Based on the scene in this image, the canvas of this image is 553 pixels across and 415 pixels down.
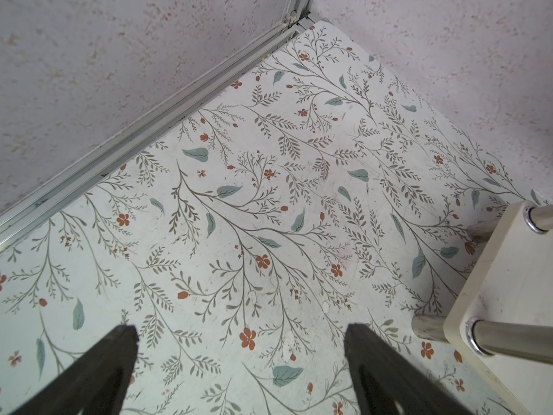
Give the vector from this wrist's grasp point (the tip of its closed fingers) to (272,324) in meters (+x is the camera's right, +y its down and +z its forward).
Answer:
(0.006, 0.066, 0.152)

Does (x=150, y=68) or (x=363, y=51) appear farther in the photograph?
(x=363, y=51)

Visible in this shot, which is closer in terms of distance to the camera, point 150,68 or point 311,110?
point 150,68

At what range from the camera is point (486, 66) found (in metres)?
0.380

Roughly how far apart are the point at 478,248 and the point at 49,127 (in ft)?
1.815

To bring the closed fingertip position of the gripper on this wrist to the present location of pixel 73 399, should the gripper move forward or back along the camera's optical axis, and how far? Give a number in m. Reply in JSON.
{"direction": "back", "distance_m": 0.041}

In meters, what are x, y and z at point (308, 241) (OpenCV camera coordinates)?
(0.035, 0.039, 0.288)

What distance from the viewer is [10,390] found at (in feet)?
0.555

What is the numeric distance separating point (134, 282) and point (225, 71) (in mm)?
341

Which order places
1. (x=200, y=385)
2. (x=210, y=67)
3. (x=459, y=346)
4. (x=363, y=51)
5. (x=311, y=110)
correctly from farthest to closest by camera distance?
(x=363, y=51), (x=210, y=67), (x=311, y=110), (x=459, y=346), (x=200, y=385)

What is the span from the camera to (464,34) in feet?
1.212

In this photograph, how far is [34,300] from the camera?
0.629 ft

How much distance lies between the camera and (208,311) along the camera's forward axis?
0.233m

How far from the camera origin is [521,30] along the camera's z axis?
13.43 inches

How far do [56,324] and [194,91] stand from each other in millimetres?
335

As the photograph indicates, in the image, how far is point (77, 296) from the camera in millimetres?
203

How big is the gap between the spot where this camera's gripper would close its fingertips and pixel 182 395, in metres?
0.175

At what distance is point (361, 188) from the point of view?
0.334 meters

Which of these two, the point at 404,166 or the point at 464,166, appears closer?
the point at 404,166

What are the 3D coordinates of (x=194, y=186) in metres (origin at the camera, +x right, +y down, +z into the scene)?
(-0.101, -0.023, 0.270)

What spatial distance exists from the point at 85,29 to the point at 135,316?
0.265 metres

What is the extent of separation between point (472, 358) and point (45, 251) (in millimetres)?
414

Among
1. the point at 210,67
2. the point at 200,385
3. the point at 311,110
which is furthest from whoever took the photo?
the point at 210,67

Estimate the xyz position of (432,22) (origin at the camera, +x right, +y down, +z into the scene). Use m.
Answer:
(0.230, -0.259, 0.379)

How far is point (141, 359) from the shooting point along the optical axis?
20.4 centimetres

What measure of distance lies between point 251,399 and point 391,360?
200 millimetres

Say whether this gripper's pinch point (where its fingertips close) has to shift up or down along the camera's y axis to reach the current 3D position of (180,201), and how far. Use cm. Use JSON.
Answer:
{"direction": "up", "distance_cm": 5.6}
